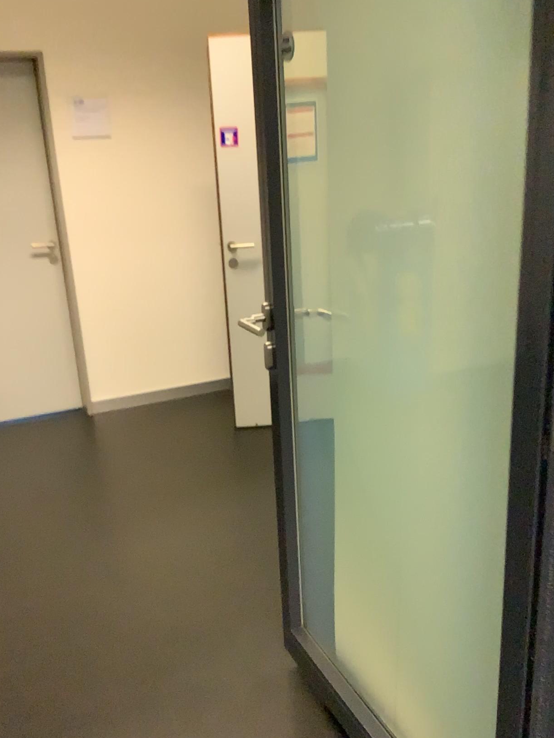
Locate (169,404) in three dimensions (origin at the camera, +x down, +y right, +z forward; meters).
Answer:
(0.22, -0.66, 4.47)

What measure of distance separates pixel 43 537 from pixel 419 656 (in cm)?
183

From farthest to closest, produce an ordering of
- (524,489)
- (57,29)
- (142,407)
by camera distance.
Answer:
1. (142,407)
2. (57,29)
3. (524,489)

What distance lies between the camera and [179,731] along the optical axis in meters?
1.89

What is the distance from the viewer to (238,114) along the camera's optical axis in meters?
3.52

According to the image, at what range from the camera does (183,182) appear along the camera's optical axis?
4.33 meters

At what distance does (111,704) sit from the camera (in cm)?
200

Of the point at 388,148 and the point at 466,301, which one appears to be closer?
the point at 466,301

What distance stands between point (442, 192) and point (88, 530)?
87.2 inches

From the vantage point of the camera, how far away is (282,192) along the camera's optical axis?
169 cm

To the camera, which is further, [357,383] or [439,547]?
[357,383]

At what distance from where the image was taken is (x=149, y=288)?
4395 mm

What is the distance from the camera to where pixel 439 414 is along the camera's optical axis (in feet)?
4.66

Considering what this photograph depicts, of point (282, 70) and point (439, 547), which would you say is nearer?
point (439, 547)

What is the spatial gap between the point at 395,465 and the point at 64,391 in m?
3.26

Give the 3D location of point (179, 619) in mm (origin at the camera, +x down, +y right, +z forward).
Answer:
(814, -315, 2360)

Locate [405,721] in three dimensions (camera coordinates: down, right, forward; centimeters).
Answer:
(83, 30, 171)

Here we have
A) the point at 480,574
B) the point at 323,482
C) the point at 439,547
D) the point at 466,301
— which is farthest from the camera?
the point at 323,482

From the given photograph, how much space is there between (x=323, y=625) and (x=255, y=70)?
1.40 meters

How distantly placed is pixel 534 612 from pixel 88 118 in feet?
12.1

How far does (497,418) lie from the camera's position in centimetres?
126

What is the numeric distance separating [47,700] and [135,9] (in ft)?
11.4

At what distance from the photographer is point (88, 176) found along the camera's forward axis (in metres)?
4.09
